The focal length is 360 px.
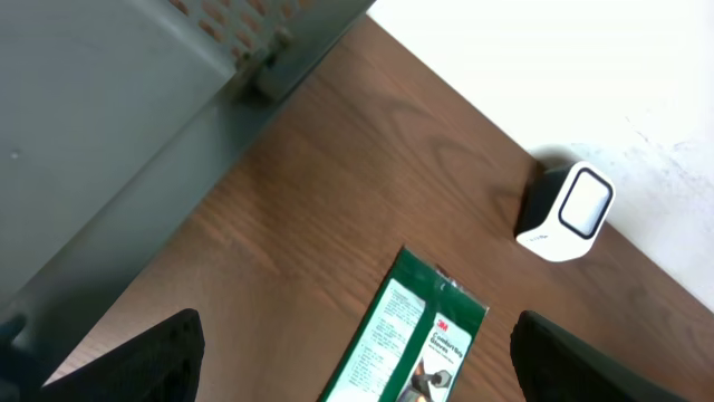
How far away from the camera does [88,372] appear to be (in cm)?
6.2

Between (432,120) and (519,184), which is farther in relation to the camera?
(519,184)

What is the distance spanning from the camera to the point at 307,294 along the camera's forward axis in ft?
1.239

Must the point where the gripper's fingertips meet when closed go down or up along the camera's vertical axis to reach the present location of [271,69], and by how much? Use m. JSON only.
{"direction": "up", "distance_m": 0.073}

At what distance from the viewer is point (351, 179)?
1.402ft

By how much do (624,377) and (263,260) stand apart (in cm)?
33.8

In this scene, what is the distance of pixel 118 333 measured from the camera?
304mm

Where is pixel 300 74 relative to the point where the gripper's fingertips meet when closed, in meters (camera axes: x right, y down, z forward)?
(-0.017, -0.073, 0.016)

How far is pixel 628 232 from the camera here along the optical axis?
2.048 ft

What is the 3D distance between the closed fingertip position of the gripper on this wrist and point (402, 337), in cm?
33.0

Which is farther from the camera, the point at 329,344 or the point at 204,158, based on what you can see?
the point at 329,344

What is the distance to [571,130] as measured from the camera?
1.644 feet

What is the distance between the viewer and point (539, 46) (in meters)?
0.423

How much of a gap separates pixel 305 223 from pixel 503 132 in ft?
1.139

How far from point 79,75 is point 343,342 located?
359mm

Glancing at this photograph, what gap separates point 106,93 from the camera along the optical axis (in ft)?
1.090

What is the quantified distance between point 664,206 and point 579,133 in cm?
18.8

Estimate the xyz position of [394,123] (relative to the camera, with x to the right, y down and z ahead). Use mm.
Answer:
(45, -102, 469)

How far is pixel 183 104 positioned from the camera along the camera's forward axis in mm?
357

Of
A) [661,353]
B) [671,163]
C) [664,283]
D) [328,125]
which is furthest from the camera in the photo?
[664,283]

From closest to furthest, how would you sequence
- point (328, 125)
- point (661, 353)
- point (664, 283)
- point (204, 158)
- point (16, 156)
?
point (204, 158) → point (16, 156) → point (328, 125) → point (661, 353) → point (664, 283)

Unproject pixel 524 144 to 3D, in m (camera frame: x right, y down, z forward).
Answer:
(0.257, -0.089, 0.561)

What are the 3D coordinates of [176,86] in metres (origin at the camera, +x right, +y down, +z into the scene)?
(-0.182, -0.115, 0.358)

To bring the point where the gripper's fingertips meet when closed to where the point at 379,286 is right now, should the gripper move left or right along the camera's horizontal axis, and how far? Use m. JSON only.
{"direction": "right", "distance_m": 0.024}

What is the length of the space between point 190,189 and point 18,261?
0.278 m

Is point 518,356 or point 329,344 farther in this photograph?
point 329,344
